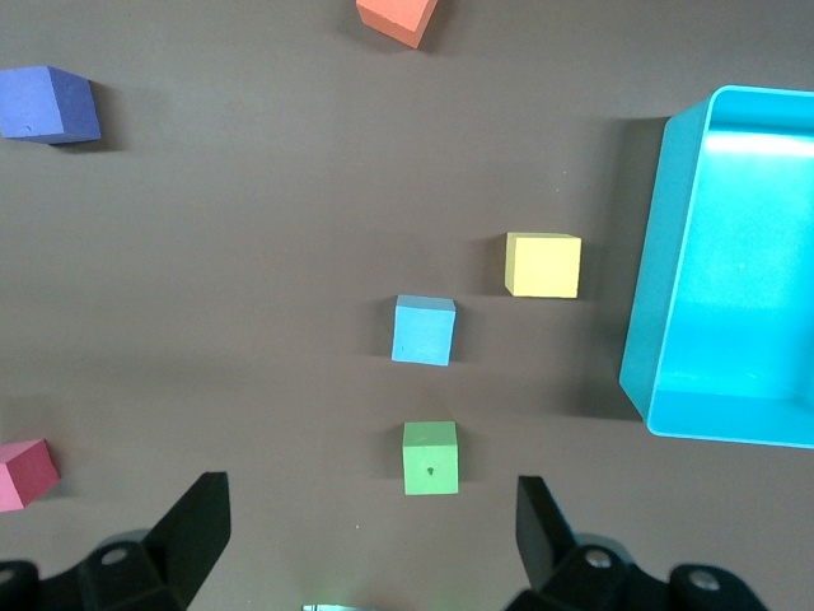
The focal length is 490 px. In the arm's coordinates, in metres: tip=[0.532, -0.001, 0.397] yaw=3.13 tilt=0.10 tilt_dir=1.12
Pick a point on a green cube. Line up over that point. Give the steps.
Green cube: pixel (430, 442)
Going straight down, the gripper lands at: (411, 288)
Gap right in the picture ≈ 0.020 m
Gap up in the picture ≈ -0.165 m
Picture right, in the arm's axes = (cos(yaw), sin(yaw)) = (cos(3.13), sin(3.13)) = (-1.000, 0.012)
Picture up, in the arm's axes = (-sin(yaw), cos(yaw)) = (-0.012, -1.000)
Move = gap right × picture right + gap up × picture up = 0.020 × (-1.000, 0.012) + (-0.165) × (-0.012, -1.000) = (-0.018, 0.165) m
Target = tip + move = (0.532, -0.001) + (-0.018, 0.165) = (0.514, 0.164) m
Distance to move = √((-0.018)² + 0.165²) = 0.166 m
Lined up already (within 0.02 m)? 0.166 ≥ 0.02, so no
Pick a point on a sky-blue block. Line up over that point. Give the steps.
Sky-blue block: pixel (425, 318)
Going straight down, the gripper lands at: (411, 288)
Gap right in the picture ≈ 0.015 m
Gap up in the picture ≈ -0.022 m
Picture right, in the arm's axes = (cos(yaw), sin(yaw)) = (cos(3.13), sin(3.13)) = (-1.000, 0.012)
Picture up, in the arm's axes = (-sin(yaw), cos(yaw)) = (-0.012, -1.000)
Move = gap right × picture right + gap up × picture up = 0.015 × (-1.000, 0.012) + (-0.022) × (-0.012, -1.000) = (-0.015, 0.022) m
Target = tip + move = (0.532, -0.001) + (-0.015, 0.022) = (0.517, 0.021) m
Distance to move = √((-0.015)² + 0.022²) = 0.027 m
Lined up already (within 0.02 m)? 0.027 ≥ 0.02, so no
